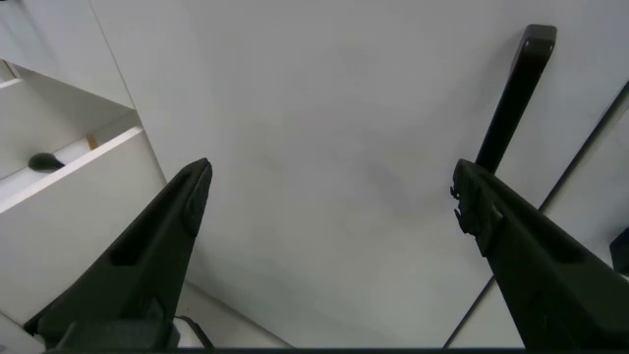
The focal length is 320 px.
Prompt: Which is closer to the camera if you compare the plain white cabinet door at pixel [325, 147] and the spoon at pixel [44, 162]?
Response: The plain white cabinet door

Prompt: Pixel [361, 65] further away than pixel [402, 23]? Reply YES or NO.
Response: YES

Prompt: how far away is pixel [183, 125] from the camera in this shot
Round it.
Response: Roughly 0.34 metres

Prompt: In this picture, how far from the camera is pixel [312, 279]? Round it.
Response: Roughly 0.40 metres

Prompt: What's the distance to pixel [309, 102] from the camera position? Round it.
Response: Roughly 0.24 metres

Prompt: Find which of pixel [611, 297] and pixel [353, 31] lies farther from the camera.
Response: Pixel [353, 31]

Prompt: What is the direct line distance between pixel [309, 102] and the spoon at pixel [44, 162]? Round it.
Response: Roughly 0.53 metres

